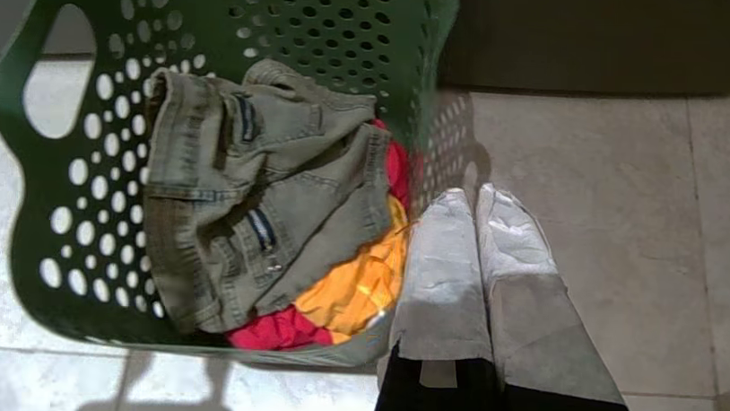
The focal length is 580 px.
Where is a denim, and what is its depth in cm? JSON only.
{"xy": [265, 188], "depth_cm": 59.2}
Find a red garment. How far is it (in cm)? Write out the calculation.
Location: (282, 331)
Opposite edges: (227, 333), (315, 325)
Size in pixels = sqrt((315 - 227)^2 + (333 - 325)^2) = 88 px
True size: about 9.1 cm
Depth = focal length * true size / size in pixels = 580 * 9.1 / 88 = 60.0 cm
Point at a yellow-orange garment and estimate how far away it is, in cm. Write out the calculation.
Location: (353, 292)
Opposite edges: (322, 326), (407, 230)
Size in pixels = sqrt((407 - 322)^2 + (326 - 230)^2) = 128 px
True size: about 13.4 cm
Depth = focal length * true size / size in pixels = 580 * 13.4 / 128 = 60.7 cm
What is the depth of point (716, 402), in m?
0.65
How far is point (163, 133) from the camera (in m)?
0.52
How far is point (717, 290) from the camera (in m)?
0.69
